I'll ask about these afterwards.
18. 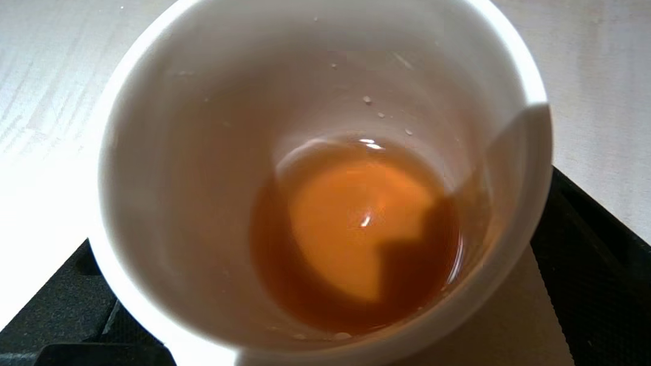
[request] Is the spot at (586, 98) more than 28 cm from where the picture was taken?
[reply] No
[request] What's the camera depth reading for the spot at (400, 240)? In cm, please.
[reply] 12
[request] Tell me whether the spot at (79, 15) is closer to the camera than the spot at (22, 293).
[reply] No
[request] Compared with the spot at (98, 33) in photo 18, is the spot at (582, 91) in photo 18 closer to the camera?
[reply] Yes
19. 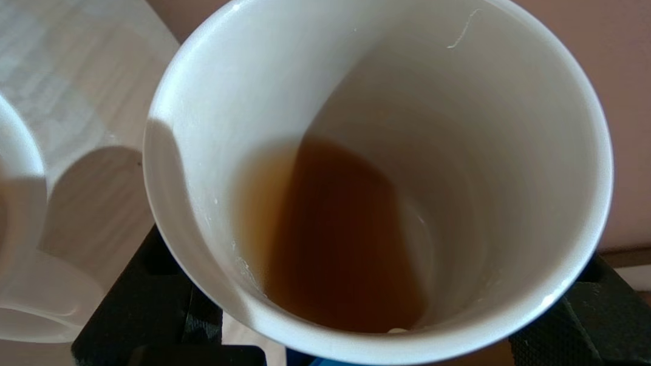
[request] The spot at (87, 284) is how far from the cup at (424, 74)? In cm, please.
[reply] 19
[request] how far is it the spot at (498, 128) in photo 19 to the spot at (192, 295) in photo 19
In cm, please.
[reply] 7
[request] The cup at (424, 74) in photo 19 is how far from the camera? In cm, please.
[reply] 9
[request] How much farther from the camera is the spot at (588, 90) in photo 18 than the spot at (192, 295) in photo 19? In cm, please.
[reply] 8
